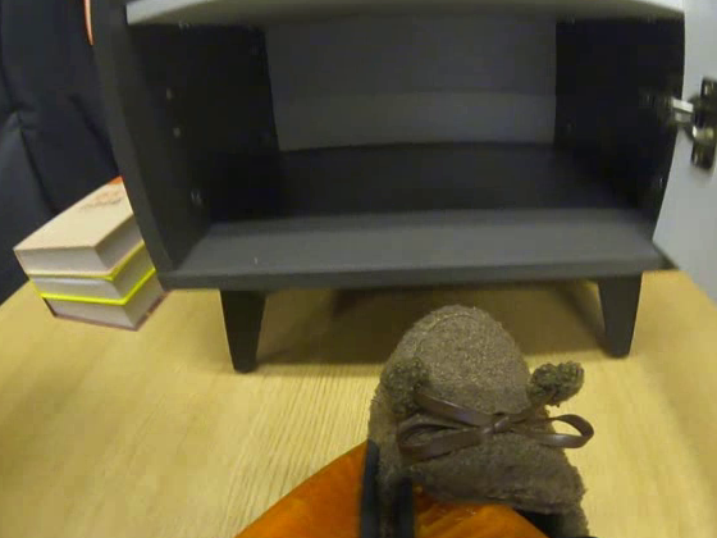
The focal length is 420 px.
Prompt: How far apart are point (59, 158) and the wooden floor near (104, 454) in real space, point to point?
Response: Close to 32.1in.

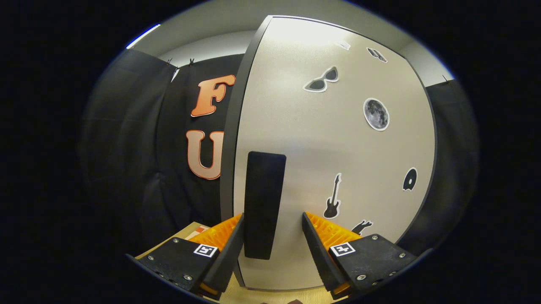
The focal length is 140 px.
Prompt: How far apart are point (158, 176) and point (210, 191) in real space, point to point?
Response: Close to 16.0in.

